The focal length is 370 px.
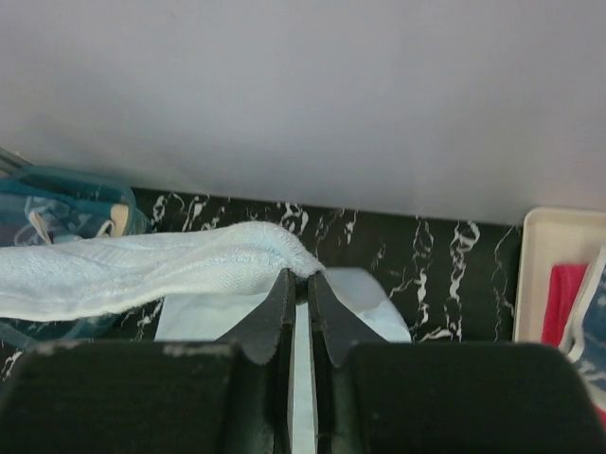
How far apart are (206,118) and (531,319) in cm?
34.4

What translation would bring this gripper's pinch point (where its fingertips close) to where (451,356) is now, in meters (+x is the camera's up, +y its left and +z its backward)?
(0.008, -0.015, 0.116)

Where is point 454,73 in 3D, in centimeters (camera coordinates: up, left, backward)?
(9.8, -9.1, -22.8)

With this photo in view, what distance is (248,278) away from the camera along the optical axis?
158 millimetres

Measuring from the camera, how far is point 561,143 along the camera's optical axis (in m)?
0.260

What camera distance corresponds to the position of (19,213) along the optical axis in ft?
1.984

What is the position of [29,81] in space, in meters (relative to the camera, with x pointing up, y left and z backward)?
(0.153, 0.284, -0.376)

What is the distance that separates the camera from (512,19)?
18.6 centimetres

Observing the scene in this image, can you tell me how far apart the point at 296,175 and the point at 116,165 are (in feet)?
0.987

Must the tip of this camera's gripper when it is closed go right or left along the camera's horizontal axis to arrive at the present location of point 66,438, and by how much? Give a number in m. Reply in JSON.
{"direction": "left", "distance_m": 0.017}

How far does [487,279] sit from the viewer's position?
15.07 inches

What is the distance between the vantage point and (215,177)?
49.1 cm

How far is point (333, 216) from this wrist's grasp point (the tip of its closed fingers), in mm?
329

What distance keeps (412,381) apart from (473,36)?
0.223 m

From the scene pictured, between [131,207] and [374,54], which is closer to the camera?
[374,54]

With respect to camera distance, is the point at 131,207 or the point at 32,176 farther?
the point at 32,176

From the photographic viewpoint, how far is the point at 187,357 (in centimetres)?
3.4

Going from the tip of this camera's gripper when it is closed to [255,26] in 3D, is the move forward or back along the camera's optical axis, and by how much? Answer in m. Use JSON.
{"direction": "forward", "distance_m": 0.084}

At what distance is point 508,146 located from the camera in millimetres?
278

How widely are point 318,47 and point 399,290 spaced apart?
0.883ft

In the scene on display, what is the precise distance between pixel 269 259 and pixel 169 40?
0.204 metres

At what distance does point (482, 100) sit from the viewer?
24.3cm

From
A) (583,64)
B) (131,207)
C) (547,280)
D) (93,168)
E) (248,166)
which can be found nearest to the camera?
(583,64)

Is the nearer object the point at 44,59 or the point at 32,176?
the point at 44,59

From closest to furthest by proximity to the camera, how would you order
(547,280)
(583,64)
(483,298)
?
(583,64)
(547,280)
(483,298)

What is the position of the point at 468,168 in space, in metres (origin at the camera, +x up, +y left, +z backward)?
(0.054, -0.140, -0.321)

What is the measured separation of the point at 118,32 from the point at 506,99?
27.7 centimetres
